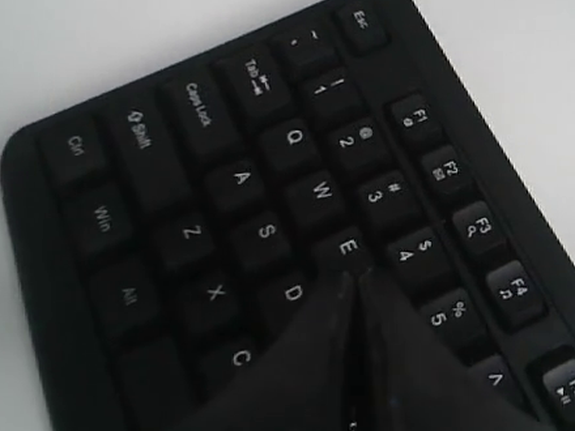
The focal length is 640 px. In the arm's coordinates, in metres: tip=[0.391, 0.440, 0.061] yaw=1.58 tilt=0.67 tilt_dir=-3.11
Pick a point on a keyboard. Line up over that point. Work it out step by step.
Keyboard: pixel (180, 207)
Going straight down, the gripper lands at: (348, 361)
Gap right in the image ≈ -0.050 m
Gap up in the image ≈ 0.041 m
Image right, in the arm's axes = (cos(yaw), sin(yaw)) = (cos(1.58), sin(1.58)) = (-0.009, 1.000)
Image up, in the arm's axes = (-sin(yaw), cos(yaw)) = (-1.000, -0.009)
Move = gap right × image right + gap up × image up = -0.050 × (-0.009, 1.000) + 0.041 × (-1.000, -0.009) = (-0.041, -0.050) m
Target = tip + move = (0.391, 0.440) + (-0.041, -0.050) = (0.350, 0.390) m
Length of the move = √((-0.041)² + (-0.050)²) = 0.065 m
Lined up before moving (within 0.02 m)? 0.065 ≥ 0.02, so no
